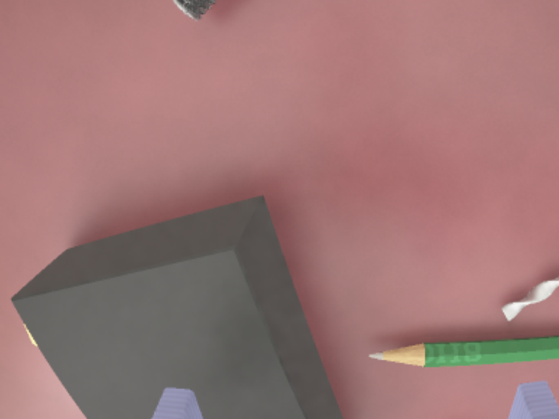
At what distance from the camera does the point at (x=206, y=82) appear? Roughly is fine. Reply in plain English.
Maybe 143 mm.
Depth to the point at (x=199, y=327), please. Roughly is fine. Reply in plain English.
The depth is 126 mm.
Quick one: depth of the point at (x=451, y=258)? Roughly is fine. Reply in plain English.
152 mm or so.
Depth to the pencil at (x=492, y=350), please. Roughly is fine. Reply in plain English.
Its depth is about 154 mm.
Find the distance between the box at (x=209, y=340) and the camera. Roughly is fine. Reply in plain English.
Estimated at 127 mm.
What's the camera depth reading for the point at (x=75, y=236)? Roughly is fine. Reply in plain English.
Approximately 172 mm.
